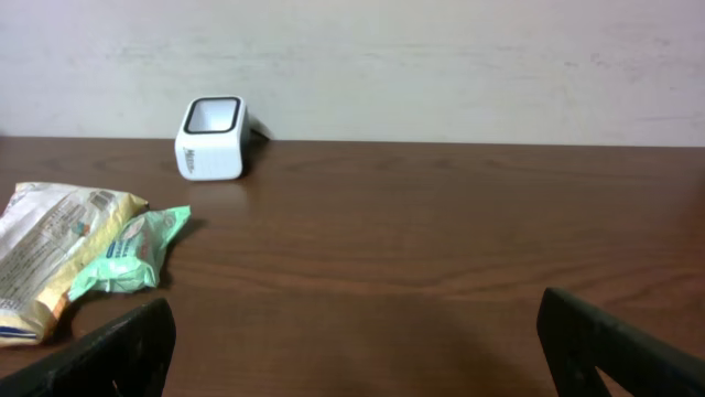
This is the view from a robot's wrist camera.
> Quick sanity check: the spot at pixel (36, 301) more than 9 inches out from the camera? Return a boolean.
True
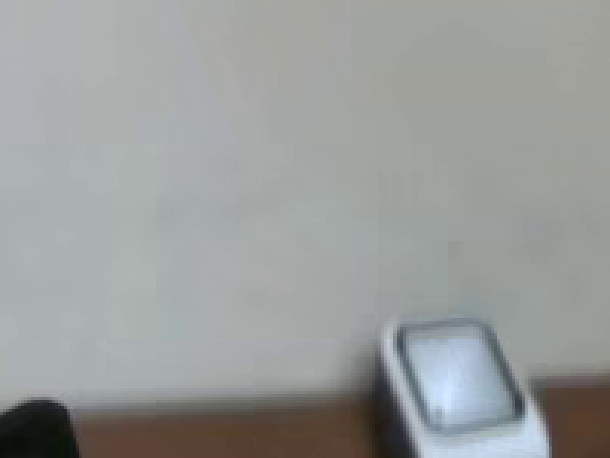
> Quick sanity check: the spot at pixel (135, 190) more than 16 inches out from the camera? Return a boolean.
True
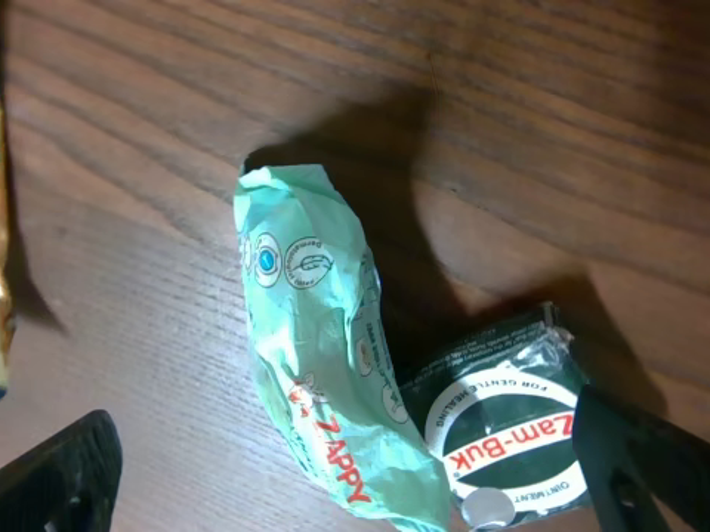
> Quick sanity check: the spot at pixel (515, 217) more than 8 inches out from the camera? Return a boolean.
False
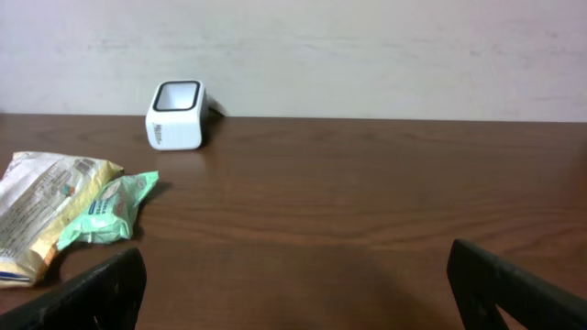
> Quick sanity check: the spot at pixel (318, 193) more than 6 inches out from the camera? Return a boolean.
True
